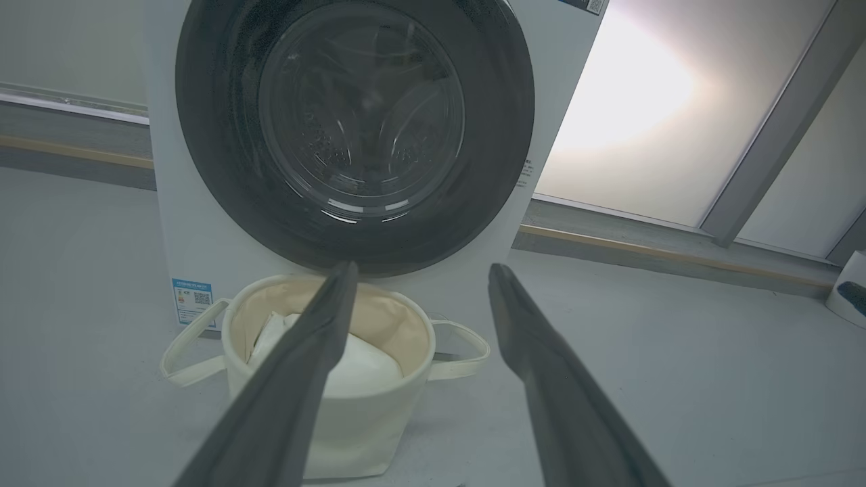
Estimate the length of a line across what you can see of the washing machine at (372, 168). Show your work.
Physical size ≈ 59.9 cm
Edge pixels: (155, 168), (542, 168)
Size in pixels = 542 - 155 = 387 px
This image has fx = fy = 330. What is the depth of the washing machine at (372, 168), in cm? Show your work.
Depth = focal length * physical size / size in pixels = 330 * 59.9 / 387 = 51.1 cm
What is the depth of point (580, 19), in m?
0.45
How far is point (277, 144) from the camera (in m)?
0.52
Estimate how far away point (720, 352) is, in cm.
104.4
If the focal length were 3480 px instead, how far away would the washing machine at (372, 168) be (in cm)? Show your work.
Depth = focal length * physical size / size in pixels = 3480 * 59.9 / 387 = 538.6 cm
